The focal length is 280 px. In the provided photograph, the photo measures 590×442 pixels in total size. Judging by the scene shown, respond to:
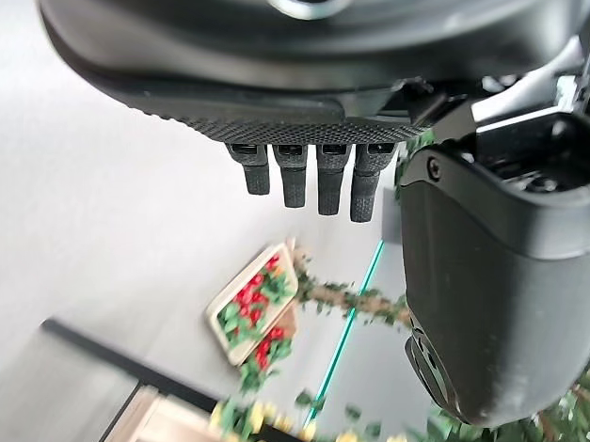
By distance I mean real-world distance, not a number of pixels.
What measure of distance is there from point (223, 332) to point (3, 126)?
2.680ft

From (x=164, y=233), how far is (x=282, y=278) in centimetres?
62.9

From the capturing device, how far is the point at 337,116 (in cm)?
6.3

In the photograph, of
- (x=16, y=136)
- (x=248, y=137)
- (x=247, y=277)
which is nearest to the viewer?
(x=248, y=137)

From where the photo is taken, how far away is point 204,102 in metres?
0.062

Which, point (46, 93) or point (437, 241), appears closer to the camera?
point (437, 241)

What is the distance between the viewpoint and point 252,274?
1173mm

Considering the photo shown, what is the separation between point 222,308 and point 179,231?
13.45 inches

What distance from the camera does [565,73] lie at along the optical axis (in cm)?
5.0

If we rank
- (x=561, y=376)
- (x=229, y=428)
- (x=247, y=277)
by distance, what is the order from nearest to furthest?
(x=561, y=376), (x=229, y=428), (x=247, y=277)

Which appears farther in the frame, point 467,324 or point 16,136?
point 16,136

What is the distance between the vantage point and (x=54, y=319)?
628 mm

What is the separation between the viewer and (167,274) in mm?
866

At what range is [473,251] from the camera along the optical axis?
0.059 metres

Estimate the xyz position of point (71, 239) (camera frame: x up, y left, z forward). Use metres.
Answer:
(-0.041, 0.485, 0.645)

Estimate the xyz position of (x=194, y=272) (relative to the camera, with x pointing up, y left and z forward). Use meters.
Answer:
(-0.170, 0.331, 0.954)

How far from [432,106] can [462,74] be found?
11 millimetres

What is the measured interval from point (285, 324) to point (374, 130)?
1.404 metres

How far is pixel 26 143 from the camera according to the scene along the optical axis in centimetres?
56.4

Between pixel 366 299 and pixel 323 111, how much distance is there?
1.389m

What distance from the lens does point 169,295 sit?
88.2 cm

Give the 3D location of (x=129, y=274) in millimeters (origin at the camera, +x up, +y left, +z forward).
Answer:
(-140, 432, 765)

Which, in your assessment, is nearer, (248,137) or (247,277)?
(248,137)
